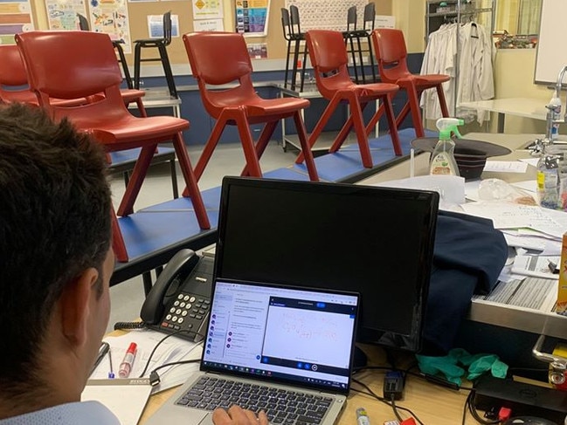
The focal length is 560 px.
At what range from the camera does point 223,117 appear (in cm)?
274

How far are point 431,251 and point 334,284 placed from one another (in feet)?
0.64

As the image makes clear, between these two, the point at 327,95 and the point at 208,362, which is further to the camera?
the point at 327,95

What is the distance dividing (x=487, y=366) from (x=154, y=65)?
5912 mm

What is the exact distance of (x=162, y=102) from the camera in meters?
5.12

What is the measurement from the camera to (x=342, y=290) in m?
1.08

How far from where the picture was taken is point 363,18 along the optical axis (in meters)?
6.75

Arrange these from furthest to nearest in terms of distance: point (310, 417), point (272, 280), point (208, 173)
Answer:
point (208, 173)
point (272, 280)
point (310, 417)

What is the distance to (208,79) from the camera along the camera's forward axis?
2961 millimetres

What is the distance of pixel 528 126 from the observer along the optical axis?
17.8 feet

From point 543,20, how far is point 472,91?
3.27 ft

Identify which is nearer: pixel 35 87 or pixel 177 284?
pixel 177 284

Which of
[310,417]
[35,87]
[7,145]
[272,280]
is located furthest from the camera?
[35,87]

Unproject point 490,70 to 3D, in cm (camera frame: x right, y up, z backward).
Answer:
(205, 141, -560)

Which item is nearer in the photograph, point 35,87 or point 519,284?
point 519,284

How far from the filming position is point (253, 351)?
106 cm

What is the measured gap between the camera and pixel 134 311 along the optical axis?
272 cm

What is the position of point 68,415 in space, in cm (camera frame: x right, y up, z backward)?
(-21, -20, -56)

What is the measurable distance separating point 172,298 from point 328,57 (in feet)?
9.66

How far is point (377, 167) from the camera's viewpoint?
336 cm

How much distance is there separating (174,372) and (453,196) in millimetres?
1026

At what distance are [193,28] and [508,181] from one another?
17.0 feet

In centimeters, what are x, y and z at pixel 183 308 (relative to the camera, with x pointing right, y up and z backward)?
(-22, -22, -127)
